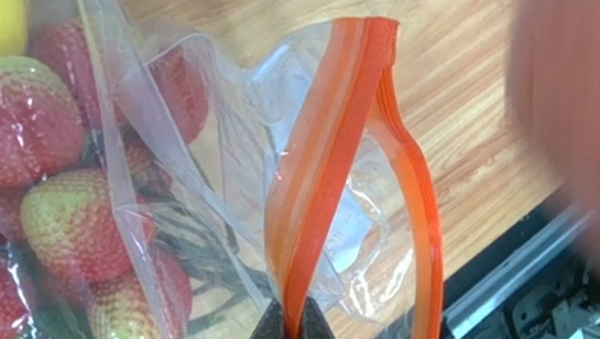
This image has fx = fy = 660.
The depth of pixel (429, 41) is 397 mm.
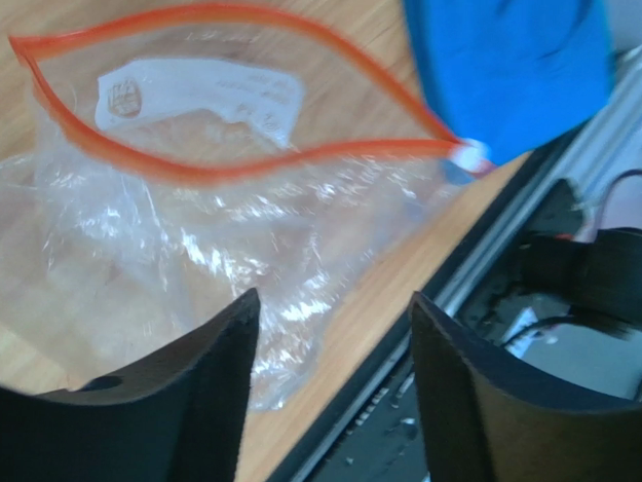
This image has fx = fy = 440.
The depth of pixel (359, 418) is 394 mm.
